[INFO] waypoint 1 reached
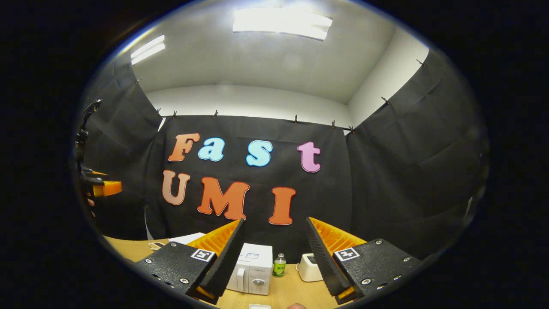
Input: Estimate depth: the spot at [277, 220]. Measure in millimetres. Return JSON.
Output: {"value_mm": 799}
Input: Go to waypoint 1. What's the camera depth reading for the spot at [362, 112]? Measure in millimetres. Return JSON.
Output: {"value_mm": 1601}
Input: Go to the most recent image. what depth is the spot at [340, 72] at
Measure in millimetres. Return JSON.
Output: {"value_mm": 1450}
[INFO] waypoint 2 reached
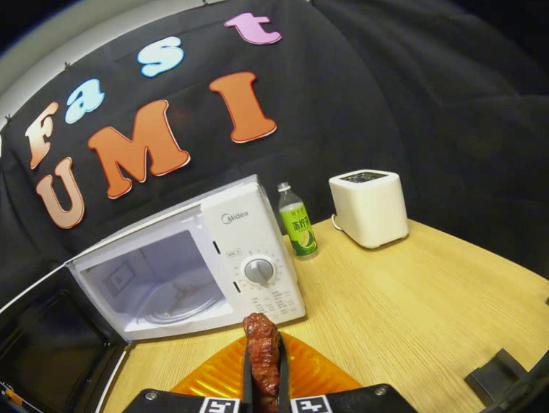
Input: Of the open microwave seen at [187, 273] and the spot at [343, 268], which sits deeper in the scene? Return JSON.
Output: {"value": "open microwave seen at [187, 273]"}
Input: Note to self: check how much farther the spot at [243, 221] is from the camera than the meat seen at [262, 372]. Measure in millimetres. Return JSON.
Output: {"value_mm": 203}
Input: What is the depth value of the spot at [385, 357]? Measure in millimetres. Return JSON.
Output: {"value_mm": 193}
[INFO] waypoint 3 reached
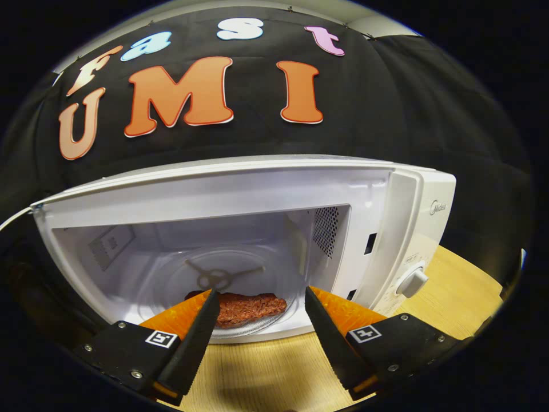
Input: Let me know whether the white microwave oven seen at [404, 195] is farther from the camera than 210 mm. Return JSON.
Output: {"value": false}
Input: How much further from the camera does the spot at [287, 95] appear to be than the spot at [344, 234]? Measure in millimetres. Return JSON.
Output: {"value_mm": 353}
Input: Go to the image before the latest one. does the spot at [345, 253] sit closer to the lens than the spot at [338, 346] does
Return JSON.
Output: {"value": false}
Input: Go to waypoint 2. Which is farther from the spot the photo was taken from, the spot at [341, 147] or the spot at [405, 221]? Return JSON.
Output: {"value": "spot at [341, 147]"}
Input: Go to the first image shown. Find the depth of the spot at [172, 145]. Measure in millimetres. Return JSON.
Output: {"value_mm": 864}
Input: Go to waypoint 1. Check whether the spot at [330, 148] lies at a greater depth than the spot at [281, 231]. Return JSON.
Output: {"value": true}
